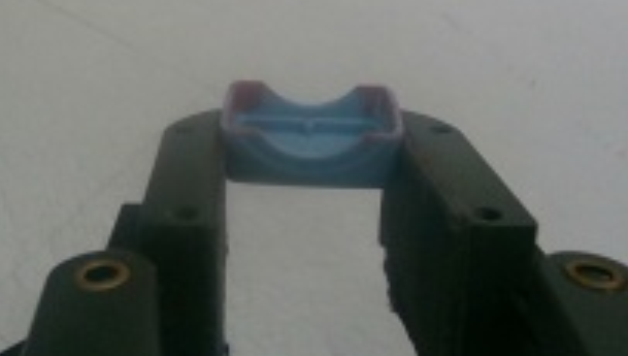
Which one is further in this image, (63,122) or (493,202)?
(63,122)

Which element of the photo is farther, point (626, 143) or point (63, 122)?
point (626, 143)

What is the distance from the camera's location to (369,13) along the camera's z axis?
0.238 metres

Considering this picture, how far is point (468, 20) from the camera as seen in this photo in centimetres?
24.7

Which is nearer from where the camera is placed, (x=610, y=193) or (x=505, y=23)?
(x=610, y=193)

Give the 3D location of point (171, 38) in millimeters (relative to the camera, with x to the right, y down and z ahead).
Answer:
(-46, -45, 211)

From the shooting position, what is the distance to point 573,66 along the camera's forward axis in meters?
0.239

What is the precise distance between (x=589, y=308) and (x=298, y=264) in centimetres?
10.3

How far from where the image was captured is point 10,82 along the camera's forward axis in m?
0.185

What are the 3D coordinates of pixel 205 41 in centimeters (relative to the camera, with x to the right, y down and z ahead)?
(-3.5, -4.4, 21.2)

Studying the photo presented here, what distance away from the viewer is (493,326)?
0.247 ft

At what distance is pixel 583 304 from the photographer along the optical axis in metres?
0.067

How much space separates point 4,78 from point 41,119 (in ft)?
0.067

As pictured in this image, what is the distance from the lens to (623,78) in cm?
23.9

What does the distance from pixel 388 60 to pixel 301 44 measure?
1.14 inches

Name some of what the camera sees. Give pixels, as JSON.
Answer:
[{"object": "rigid blue cap", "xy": [310, 134]}]

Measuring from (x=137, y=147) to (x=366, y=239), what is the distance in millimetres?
65

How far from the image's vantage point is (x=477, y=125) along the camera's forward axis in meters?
0.210
